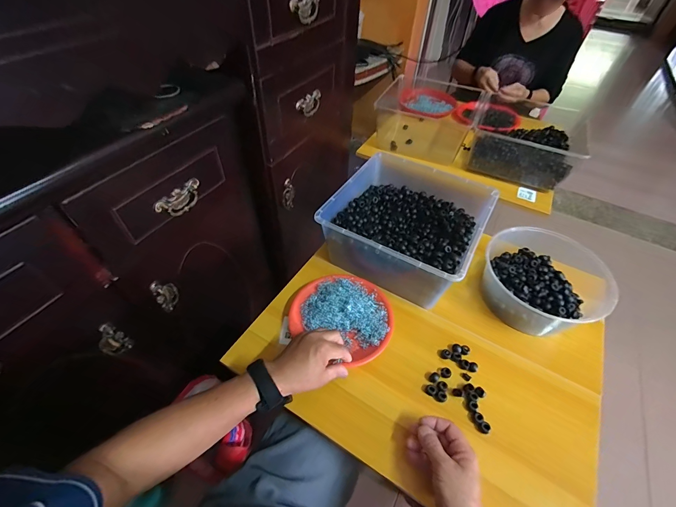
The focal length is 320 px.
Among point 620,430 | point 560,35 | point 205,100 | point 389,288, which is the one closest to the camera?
point 205,100

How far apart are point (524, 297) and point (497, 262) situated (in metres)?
0.093

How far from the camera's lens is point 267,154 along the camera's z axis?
0.663 metres

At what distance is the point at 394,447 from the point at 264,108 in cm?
62.4

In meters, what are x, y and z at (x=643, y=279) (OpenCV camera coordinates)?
(1.236, 0.105, 1.276)

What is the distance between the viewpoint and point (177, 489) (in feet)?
2.586

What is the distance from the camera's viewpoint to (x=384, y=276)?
675 mm

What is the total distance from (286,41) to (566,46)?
1.182 metres

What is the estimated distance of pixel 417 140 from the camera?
42.49 inches

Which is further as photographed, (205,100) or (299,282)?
(299,282)

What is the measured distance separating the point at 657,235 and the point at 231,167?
6.064 ft

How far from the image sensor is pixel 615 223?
1.468m

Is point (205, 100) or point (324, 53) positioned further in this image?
point (324, 53)

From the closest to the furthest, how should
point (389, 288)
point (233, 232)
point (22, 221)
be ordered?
point (22, 221) → point (389, 288) → point (233, 232)

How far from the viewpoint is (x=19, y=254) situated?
0.391 meters

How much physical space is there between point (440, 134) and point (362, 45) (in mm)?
612

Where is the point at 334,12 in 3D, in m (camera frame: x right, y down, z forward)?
(-0.007, -0.492, 0.645)

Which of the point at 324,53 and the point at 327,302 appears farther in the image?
the point at 324,53

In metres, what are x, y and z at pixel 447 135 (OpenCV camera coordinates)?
(0.379, -0.411, 1.094)

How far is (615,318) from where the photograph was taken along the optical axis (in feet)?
3.950

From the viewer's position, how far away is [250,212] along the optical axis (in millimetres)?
780

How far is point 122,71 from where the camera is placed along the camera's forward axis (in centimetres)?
40.1

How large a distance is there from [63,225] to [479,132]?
42.82 inches
